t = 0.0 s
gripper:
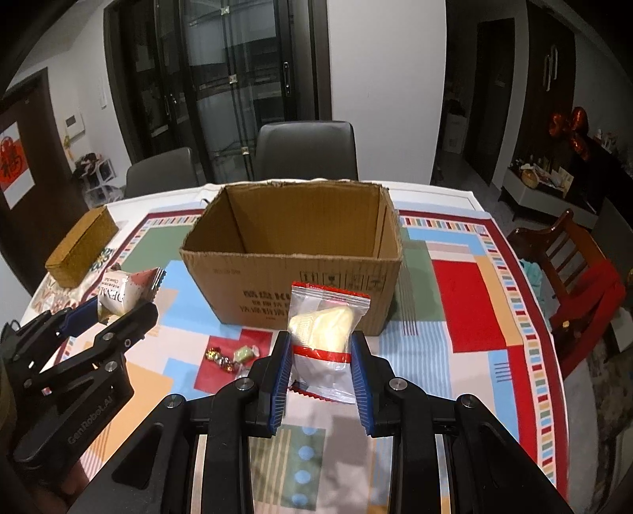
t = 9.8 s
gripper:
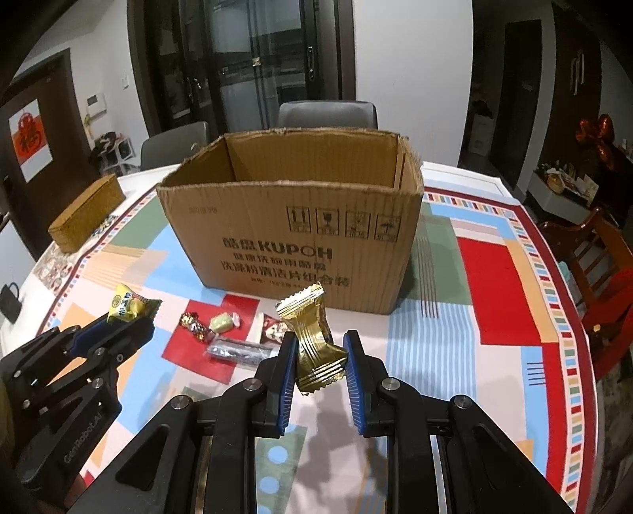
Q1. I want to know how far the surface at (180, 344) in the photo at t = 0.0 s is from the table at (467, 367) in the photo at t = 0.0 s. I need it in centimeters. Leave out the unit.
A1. 41.5

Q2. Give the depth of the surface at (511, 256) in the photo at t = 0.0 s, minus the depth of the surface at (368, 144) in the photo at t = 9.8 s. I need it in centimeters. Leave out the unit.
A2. 15.7

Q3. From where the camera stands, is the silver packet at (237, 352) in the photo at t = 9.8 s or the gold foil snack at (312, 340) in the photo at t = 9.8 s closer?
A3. gold foil snack

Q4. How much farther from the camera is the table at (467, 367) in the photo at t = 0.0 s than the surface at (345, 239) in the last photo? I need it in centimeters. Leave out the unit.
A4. 9.0

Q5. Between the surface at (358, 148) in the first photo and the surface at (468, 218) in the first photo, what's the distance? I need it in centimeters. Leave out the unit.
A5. 92.4

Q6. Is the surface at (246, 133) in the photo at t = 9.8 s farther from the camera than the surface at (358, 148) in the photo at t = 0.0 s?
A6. nope

